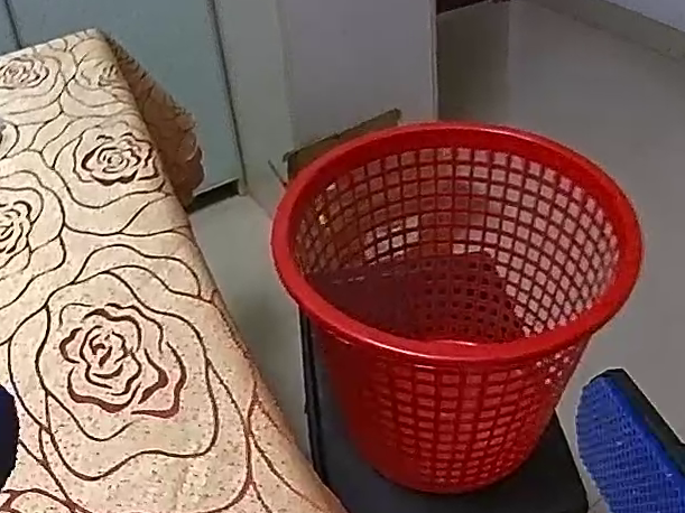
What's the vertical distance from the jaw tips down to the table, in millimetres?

129

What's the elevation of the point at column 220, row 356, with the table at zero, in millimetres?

0

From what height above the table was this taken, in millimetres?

234

